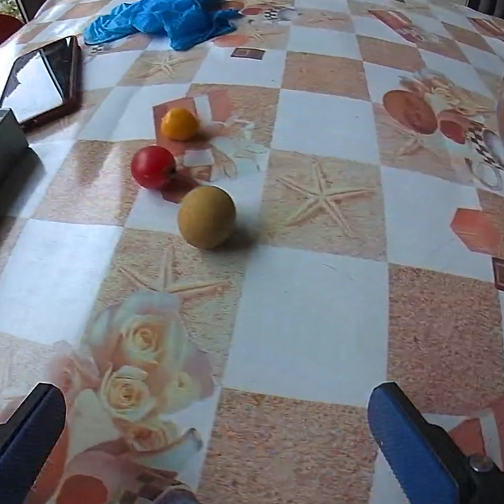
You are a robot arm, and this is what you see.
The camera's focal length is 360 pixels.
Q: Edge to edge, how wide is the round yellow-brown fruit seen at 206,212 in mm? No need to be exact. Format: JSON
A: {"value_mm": 25}
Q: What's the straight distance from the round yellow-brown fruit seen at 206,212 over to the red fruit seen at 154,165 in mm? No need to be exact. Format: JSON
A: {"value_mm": 45}
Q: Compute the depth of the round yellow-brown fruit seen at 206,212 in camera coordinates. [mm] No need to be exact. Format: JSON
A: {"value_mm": 148}
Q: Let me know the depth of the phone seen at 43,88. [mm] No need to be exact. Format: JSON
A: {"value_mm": 246}
